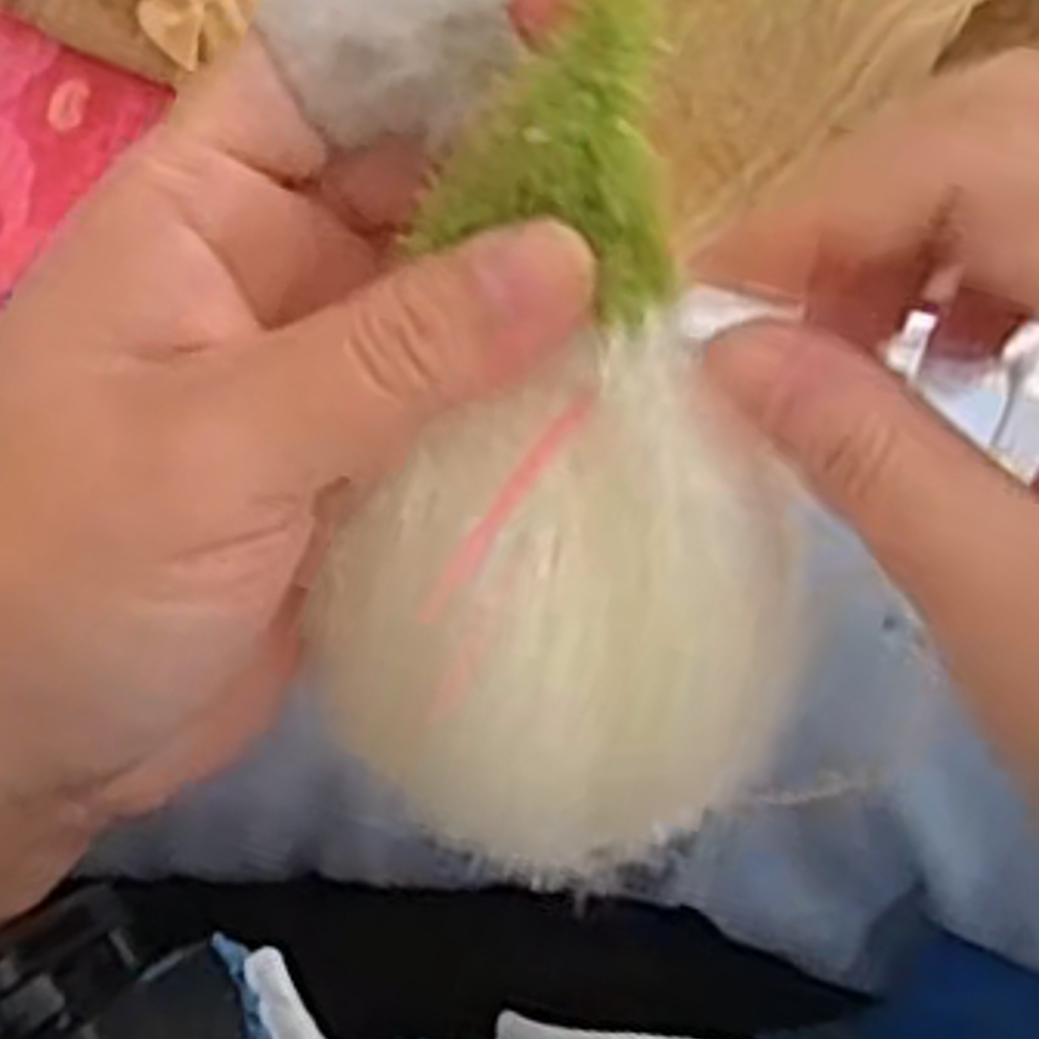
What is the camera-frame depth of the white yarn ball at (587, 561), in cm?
27.3
